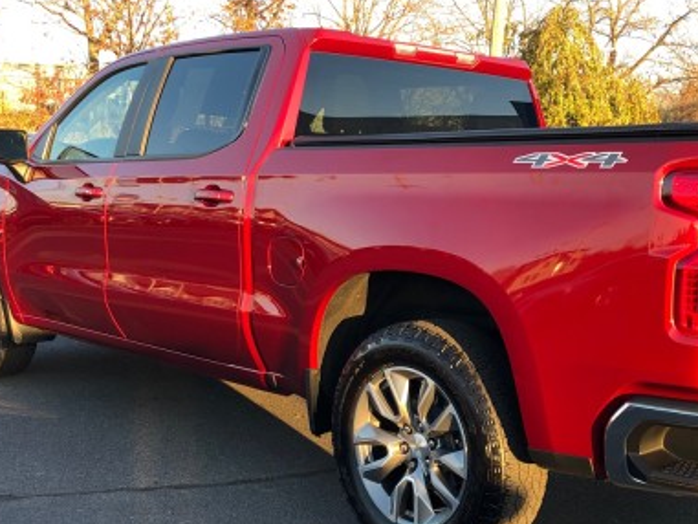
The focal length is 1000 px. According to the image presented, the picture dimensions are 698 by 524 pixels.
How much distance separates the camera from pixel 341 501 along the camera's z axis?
437 cm

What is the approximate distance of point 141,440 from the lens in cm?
529

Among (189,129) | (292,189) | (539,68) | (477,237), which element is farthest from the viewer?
(539,68)

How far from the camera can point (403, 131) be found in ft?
16.0

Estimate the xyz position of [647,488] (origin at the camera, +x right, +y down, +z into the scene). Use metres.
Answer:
(0.88, 0.67, 2.89)

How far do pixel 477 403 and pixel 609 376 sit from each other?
1.74 feet

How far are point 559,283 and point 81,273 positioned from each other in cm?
309

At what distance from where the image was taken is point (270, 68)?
4486mm

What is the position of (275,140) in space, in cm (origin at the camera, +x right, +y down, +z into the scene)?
(-31, -51, 428)

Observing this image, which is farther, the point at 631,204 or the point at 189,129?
the point at 189,129

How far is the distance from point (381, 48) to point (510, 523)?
2.37 m

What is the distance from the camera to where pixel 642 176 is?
284 cm

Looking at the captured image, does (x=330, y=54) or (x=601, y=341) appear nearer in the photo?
(x=601, y=341)

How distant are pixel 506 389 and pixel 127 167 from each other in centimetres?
246

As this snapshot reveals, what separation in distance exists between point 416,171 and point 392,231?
23 centimetres

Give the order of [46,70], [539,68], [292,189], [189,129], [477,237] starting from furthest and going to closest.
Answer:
1. [46,70]
2. [539,68]
3. [189,129]
4. [292,189]
5. [477,237]

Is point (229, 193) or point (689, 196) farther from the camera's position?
point (229, 193)

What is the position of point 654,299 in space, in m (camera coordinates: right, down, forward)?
(0.87, 0.11, 2.81)

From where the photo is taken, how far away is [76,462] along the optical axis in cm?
490

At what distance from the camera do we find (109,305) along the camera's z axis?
17.0ft

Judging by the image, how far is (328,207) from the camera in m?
3.87

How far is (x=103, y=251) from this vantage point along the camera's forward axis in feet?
17.0

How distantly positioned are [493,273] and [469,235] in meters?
0.16
